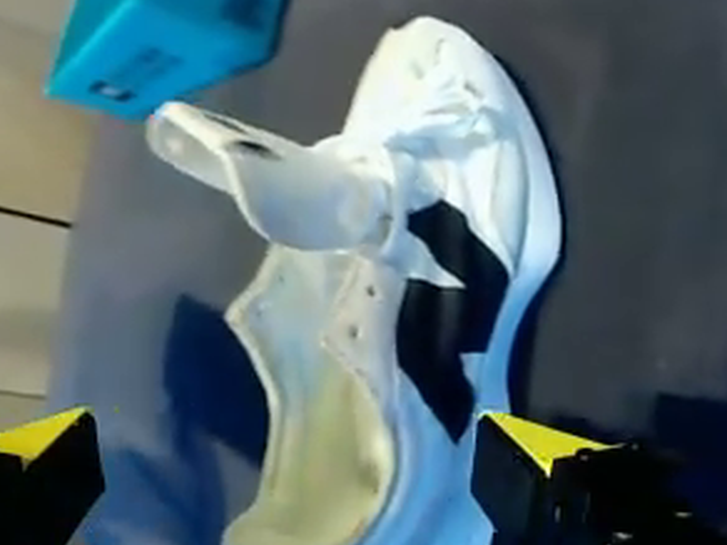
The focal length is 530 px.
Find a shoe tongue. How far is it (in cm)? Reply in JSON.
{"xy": [307, 200], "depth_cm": 17.3}
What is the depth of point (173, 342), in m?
0.516
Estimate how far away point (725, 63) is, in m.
0.168
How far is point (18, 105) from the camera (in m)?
1.582
